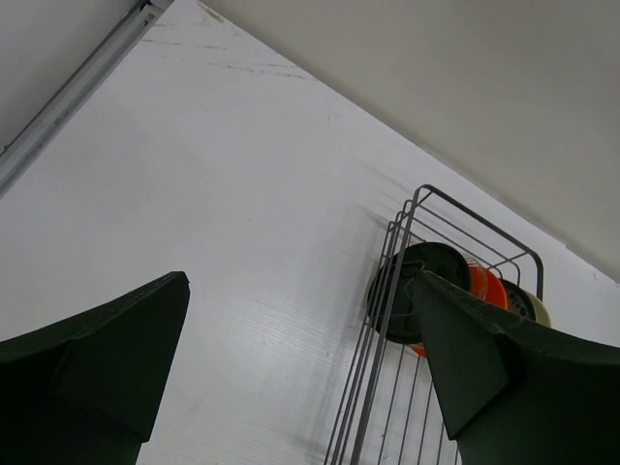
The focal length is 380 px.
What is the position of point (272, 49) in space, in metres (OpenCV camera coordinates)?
(-0.067, -0.313, 0.627)

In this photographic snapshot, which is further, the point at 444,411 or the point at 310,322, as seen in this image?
the point at 310,322

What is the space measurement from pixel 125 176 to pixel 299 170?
0.24 metres

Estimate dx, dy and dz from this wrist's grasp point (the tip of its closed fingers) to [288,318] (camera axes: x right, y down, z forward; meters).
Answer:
(-0.026, 0.089, 0.347)

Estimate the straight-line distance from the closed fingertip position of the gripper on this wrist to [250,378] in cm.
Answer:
34.6

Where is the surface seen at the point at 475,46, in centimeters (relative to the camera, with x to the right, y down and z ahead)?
(22.7, -26.8, 52.4)

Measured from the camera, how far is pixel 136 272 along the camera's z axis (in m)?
0.43

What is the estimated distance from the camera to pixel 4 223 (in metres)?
0.39

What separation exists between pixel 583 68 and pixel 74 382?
0.65 m

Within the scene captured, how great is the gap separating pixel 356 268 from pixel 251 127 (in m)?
0.26

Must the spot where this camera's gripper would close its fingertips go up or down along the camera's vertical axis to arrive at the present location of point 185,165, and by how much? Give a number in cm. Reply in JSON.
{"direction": "up", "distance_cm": 11.2}

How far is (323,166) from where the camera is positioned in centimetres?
59.7

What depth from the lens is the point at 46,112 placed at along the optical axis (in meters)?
0.46

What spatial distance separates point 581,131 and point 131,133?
0.66 m

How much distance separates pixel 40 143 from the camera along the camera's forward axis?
1.437 feet

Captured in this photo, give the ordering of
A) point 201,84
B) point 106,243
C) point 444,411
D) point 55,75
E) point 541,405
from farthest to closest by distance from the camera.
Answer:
1. point 201,84
2. point 55,75
3. point 106,243
4. point 444,411
5. point 541,405

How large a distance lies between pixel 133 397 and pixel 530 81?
0.63 meters

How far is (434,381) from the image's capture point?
0.13 m

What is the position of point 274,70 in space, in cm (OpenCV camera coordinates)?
(-6.2, -27.3, 61.4)

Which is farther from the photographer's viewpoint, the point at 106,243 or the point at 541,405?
the point at 106,243

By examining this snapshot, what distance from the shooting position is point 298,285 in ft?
1.70

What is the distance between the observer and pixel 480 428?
9.1 cm

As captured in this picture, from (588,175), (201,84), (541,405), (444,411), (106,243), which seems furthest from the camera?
(588,175)

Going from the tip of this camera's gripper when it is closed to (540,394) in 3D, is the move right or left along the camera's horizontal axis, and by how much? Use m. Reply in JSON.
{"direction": "right", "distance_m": 0.046}

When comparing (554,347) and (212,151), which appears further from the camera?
(212,151)

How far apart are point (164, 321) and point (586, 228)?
880mm

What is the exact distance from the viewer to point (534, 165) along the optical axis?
66.7cm
